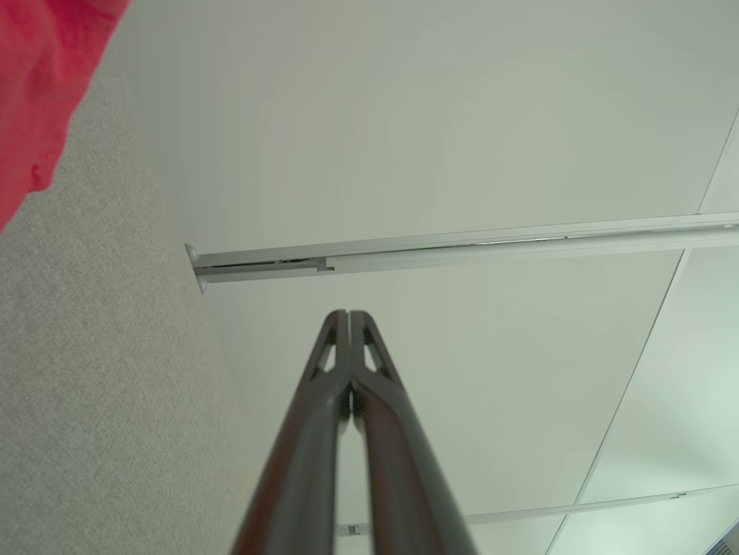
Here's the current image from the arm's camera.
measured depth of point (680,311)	90 cm
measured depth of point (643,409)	106 cm
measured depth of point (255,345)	83 cm
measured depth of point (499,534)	131 cm
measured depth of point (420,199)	71 cm
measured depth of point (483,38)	59 cm
